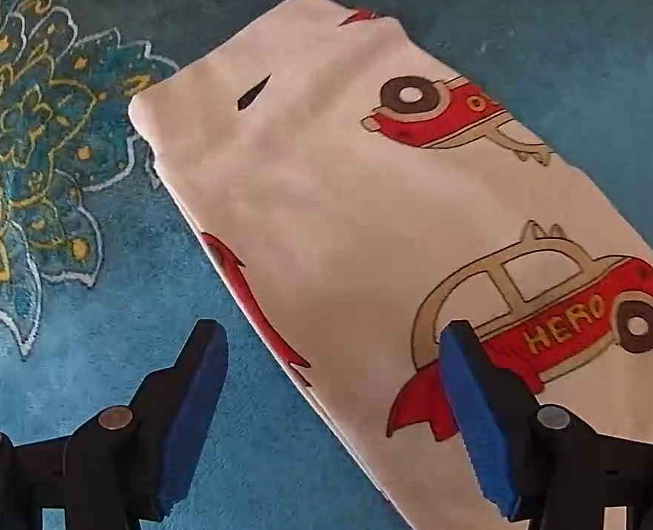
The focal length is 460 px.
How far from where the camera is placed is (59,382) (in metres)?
0.137

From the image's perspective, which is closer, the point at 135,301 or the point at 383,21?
the point at 135,301

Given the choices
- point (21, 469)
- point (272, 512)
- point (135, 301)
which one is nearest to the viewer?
point (21, 469)

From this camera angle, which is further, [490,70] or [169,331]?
[490,70]

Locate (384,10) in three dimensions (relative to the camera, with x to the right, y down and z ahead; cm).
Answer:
(2.6, -11.4, 18.1)

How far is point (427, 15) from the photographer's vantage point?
17.9 centimetres

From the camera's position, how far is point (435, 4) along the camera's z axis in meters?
0.181

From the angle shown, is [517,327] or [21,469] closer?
[21,469]

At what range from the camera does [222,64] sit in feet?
0.550

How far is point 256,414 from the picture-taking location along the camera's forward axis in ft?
0.440

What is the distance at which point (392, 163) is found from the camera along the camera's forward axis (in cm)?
15.3

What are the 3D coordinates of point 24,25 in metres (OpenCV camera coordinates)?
(-0.173, -0.129, 0.189)

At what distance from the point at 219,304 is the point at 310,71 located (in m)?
0.094

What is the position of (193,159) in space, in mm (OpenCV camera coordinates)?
(-48, -37, 156)

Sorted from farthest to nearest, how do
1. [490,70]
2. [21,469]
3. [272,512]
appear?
[490,70] → [272,512] → [21,469]

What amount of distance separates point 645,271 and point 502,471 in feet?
0.366

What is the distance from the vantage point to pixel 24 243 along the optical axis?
15.2 cm

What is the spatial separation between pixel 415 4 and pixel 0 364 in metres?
0.234

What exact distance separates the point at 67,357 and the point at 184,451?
0.085 m

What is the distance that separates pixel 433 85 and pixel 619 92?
9.0cm

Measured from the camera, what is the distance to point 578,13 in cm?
17.8

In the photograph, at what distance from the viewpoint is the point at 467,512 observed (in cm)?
11.8

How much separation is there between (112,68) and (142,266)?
99 millimetres
